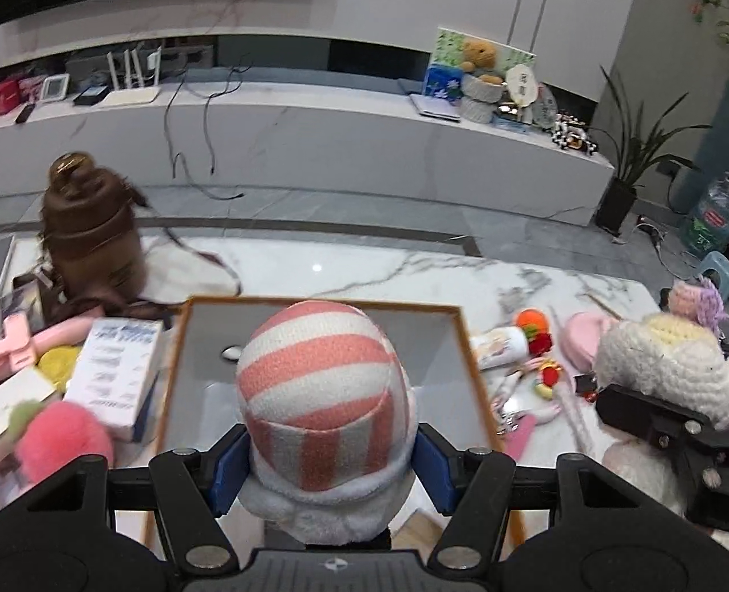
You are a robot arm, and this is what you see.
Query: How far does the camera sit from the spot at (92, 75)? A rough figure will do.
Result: About 1.18 meters
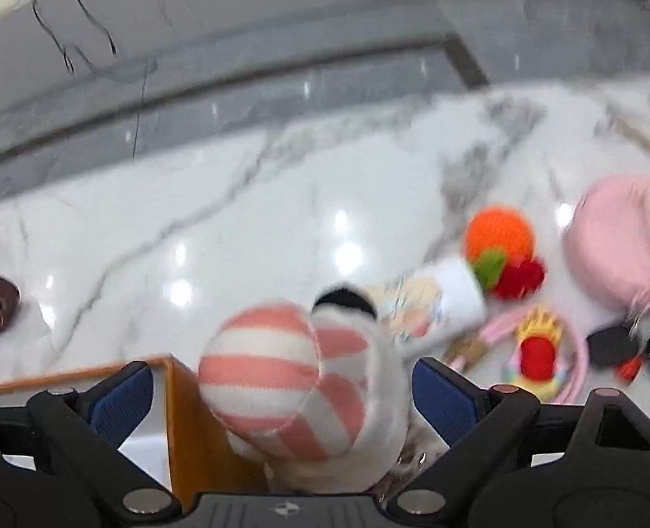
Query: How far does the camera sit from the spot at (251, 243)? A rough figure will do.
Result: About 0.31 meters
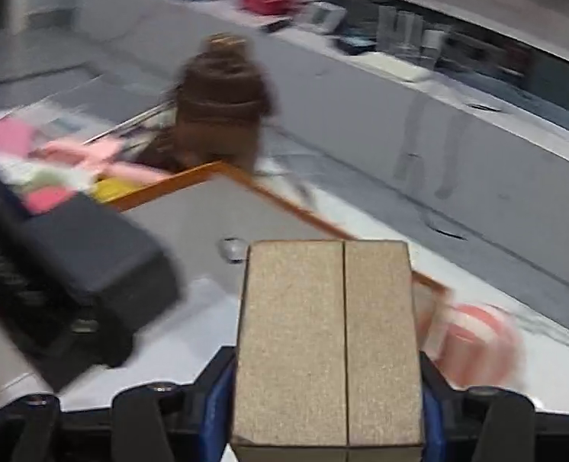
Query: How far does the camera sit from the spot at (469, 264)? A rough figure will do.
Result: About 1.36 meters
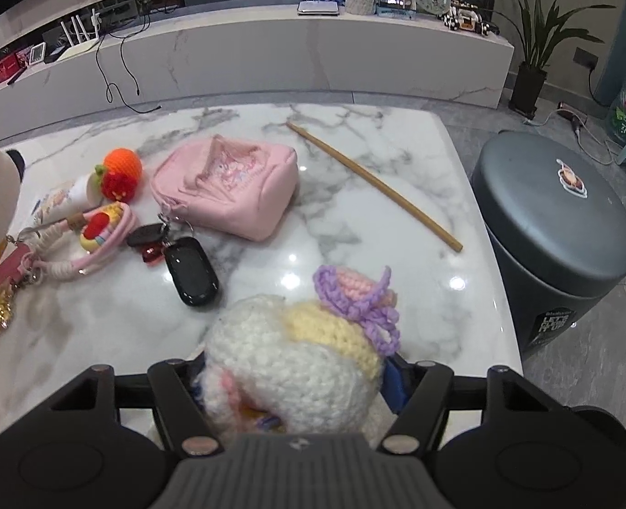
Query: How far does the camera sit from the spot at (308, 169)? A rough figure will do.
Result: About 0.31 meters
